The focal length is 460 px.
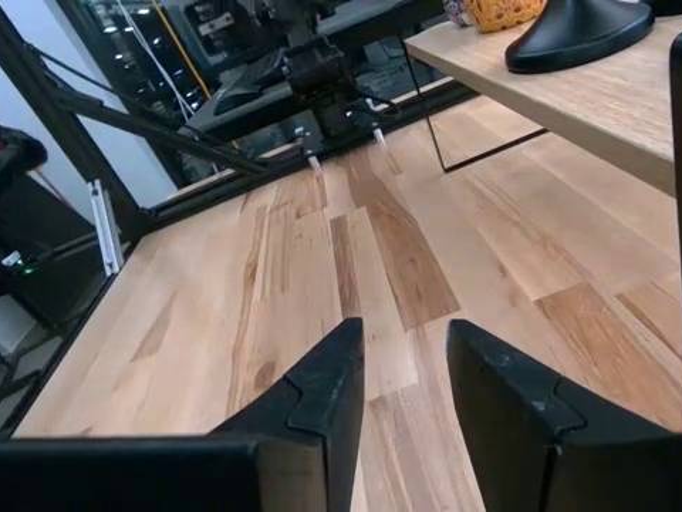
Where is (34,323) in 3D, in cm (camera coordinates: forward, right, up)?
(319.5, -204.6, -45.3)

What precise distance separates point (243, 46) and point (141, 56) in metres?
3.623

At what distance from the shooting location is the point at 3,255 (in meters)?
0.807

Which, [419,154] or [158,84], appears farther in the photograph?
[158,84]

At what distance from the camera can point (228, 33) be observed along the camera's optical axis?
1.702 feet

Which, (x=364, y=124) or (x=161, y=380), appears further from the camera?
(x=364, y=124)

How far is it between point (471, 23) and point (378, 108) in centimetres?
39.4

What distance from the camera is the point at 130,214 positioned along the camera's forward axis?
2.509 ft

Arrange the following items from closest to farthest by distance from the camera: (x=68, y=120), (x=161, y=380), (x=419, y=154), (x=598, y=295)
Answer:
(x=598, y=295), (x=161, y=380), (x=419, y=154), (x=68, y=120)

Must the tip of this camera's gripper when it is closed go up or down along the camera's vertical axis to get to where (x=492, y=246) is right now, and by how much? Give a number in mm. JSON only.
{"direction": "up", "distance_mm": 27}

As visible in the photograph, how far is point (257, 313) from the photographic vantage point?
1.420 feet

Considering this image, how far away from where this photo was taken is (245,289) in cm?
48.4

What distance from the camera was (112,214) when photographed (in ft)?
2.471

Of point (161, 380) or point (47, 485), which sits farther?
point (161, 380)

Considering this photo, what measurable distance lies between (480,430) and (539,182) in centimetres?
39.4

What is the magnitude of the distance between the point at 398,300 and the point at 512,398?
29.7cm

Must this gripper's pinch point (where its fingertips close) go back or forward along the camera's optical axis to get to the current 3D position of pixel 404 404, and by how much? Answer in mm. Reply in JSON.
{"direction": "forward", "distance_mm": 169}

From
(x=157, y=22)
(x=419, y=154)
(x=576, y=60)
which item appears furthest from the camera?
(x=157, y=22)

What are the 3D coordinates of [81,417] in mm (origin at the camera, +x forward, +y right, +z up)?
(406, -222, -138)

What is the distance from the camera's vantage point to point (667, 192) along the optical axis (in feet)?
0.404

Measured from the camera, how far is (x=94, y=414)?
402mm

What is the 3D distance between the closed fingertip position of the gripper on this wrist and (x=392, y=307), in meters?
0.252

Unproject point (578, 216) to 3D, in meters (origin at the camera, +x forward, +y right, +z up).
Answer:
(0.359, 0.193, 0.032)

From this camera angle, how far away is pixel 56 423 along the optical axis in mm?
416

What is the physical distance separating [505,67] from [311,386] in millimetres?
241

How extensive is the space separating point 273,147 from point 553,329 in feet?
2.352

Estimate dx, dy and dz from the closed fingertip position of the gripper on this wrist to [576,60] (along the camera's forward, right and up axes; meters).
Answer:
(0.096, 0.091, 0.109)
